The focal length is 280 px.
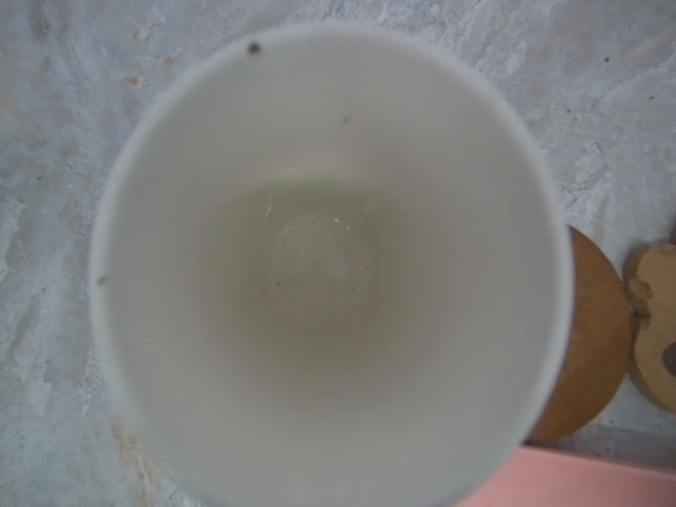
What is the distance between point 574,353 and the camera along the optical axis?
0.155 meters

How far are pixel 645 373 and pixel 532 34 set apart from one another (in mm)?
188

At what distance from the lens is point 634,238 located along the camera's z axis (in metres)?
0.175

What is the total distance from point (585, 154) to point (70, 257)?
1.003ft

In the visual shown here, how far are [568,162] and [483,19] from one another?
9.6 cm

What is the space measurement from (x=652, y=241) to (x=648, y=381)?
0.235ft

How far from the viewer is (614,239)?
17.5 cm

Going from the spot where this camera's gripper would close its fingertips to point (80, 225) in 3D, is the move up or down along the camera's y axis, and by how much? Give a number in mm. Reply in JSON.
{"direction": "up", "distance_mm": 69}

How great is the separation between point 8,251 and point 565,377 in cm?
31.6

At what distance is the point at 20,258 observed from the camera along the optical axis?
0.152m

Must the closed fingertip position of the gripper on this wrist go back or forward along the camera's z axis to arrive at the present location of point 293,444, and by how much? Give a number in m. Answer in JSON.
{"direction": "back", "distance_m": 0.032}

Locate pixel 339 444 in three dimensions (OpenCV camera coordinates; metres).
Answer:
(0.000, 0.039, 0.061)

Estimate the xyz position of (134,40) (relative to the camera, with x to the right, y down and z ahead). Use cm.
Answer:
(-12.7, -12.4, 17.0)

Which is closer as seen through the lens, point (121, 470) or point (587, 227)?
point (121, 470)

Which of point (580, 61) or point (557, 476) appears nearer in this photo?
point (557, 476)

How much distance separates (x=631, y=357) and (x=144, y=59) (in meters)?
0.319

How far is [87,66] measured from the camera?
0.546 feet

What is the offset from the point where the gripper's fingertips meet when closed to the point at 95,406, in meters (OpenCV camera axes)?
(-0.128, 0.027, 0.055)

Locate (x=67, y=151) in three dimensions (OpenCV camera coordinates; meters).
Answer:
(-0.164, -0.058, 0.161)

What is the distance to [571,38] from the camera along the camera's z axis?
18.6 centimetres

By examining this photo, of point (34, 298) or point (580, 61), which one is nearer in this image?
point (34, 298)

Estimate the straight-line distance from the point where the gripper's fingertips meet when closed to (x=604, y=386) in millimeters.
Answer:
156

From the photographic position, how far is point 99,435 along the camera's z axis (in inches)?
5.74

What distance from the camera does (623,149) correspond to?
0.180 meters

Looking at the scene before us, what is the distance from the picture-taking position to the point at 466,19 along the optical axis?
0.603 ft
